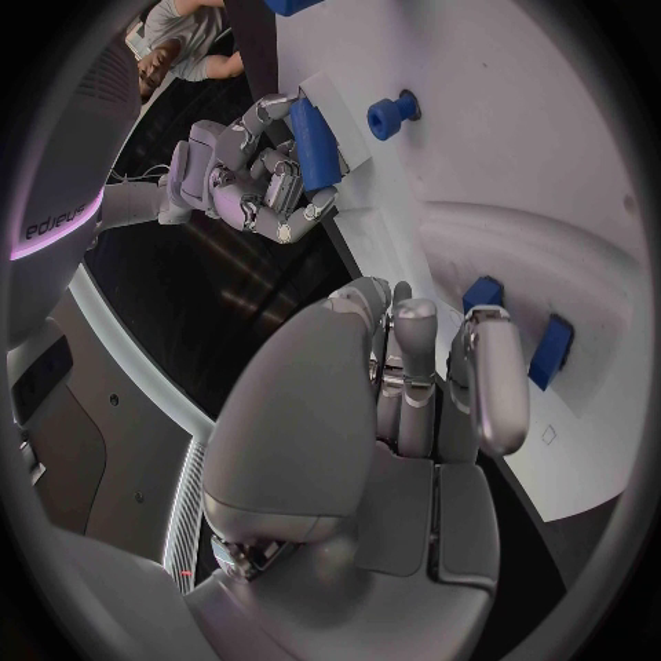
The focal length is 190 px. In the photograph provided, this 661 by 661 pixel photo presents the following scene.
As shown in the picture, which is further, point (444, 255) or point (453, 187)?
point (444, 255)

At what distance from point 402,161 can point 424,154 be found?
0.020m

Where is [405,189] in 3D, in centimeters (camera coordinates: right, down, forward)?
(5.0, -8.0, 11.1)

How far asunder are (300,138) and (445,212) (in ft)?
0.363

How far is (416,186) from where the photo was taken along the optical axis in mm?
89

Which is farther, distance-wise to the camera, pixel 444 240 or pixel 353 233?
pixel 353 233

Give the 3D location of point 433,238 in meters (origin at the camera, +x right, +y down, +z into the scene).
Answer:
(0.064, -0.048, 0.104)

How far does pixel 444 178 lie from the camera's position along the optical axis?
0.068 meters

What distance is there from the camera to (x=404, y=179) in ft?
0.347

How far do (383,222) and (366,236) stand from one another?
0.124ft

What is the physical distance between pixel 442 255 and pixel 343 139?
0.320ft

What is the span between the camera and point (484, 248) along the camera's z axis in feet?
0.227

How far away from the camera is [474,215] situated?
7.1cm

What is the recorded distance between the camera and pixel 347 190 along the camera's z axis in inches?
8.10

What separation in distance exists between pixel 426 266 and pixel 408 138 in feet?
0.301

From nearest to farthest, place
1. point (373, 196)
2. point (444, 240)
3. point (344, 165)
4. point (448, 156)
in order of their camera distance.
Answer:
point (448, 156) → point (444, 240) → point (344, 165) → point (373, 196)

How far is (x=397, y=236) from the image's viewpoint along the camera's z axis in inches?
6.46

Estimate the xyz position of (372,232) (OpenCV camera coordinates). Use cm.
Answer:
(4.1, -8.5, 18.5)

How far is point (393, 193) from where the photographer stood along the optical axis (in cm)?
12.8

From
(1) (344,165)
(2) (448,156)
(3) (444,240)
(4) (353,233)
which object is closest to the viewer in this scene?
(2) (448,156)

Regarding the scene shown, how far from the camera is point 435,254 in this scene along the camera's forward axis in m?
0.110

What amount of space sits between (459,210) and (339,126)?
9.8cm

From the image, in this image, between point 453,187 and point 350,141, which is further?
point 350,141
